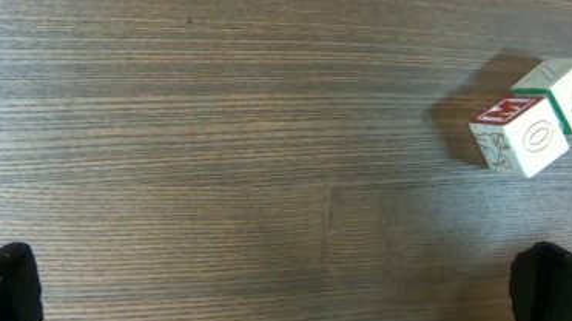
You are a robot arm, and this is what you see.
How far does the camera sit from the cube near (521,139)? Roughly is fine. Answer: 24 centimetres
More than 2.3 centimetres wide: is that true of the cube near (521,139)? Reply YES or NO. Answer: YES
